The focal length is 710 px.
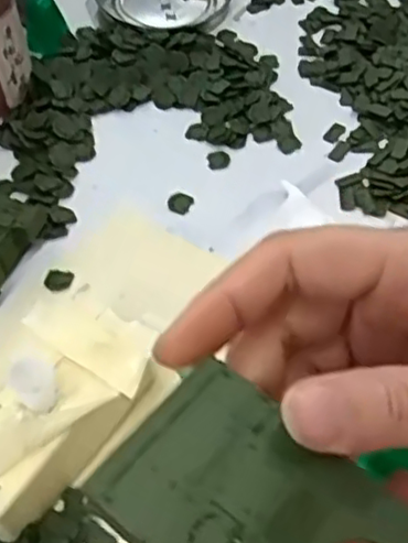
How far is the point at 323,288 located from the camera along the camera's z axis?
190 mm

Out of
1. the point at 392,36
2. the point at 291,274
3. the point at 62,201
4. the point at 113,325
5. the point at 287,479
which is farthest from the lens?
the point at 392,36

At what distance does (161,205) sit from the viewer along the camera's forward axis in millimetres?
339

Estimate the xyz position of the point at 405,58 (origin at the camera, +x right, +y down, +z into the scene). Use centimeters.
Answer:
(11.1, -11.7, 37.9)

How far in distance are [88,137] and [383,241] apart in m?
0.213

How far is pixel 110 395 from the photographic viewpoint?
0.246m

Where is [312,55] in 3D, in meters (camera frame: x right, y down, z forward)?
(0.063, -0.124, 0.402)

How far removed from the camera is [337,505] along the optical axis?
0.539 ft

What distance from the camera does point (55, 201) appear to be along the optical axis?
339 mm

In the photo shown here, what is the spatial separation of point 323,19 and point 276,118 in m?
0.096

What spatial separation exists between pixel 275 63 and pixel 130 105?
86 millimetres

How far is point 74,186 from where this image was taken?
0.348 metres

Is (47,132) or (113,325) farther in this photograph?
(47,132)

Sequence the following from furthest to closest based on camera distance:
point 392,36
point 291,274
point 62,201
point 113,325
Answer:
point 392,36
point 62,201
point 113,325
point 291,274

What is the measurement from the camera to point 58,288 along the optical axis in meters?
0.311

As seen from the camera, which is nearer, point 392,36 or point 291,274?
point 291,274

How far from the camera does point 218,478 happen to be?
16.6 centimetres

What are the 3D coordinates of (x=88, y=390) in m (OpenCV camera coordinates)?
(-0.038, 0.040, 0.248)

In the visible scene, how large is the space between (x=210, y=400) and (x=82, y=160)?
0.684 ft

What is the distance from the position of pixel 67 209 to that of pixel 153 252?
4.6 cm

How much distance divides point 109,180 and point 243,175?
64 millimetres

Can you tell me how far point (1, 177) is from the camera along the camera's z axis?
0.351 meters
